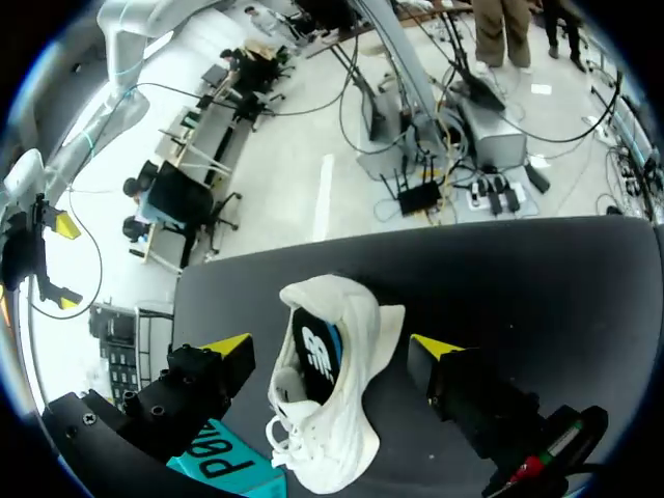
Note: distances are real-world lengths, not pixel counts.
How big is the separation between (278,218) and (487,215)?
1.407 m

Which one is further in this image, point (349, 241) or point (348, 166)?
point (348, 166)

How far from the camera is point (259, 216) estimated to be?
181.5cm

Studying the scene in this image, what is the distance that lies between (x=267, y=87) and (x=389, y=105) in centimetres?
309.7

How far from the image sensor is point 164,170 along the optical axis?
1.366 metres

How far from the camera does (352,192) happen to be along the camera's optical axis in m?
1.289

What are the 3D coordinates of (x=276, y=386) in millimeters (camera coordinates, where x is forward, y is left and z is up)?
(167, 50, -118)

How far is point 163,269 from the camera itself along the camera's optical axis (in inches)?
88.39

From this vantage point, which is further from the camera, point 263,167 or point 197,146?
point 197,146

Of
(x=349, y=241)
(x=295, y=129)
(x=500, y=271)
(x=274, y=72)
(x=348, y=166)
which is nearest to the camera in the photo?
(x=500, y=271)

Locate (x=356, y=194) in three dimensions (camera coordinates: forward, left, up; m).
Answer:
(1.264, -0.142, 0.358)

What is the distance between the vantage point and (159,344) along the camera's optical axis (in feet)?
6.657

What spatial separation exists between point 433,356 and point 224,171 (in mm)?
3115

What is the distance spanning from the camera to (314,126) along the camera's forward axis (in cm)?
177.6

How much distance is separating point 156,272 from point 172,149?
1766mm

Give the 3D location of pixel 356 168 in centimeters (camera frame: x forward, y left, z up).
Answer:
(132.3, -15.3, 55.2)

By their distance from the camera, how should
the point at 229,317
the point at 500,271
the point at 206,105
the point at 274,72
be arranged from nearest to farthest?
the point at 500,271 → the point at 229,317 → the point at 206,105 → the point at 274,72

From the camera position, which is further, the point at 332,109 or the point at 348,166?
the point at 332,109

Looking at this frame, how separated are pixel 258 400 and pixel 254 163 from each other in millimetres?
2414

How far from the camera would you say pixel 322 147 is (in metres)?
1.610

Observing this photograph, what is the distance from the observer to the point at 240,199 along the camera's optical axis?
212.3 centimetres

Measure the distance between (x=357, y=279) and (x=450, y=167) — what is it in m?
0.830

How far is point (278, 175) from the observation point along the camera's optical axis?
183.3 centimetres
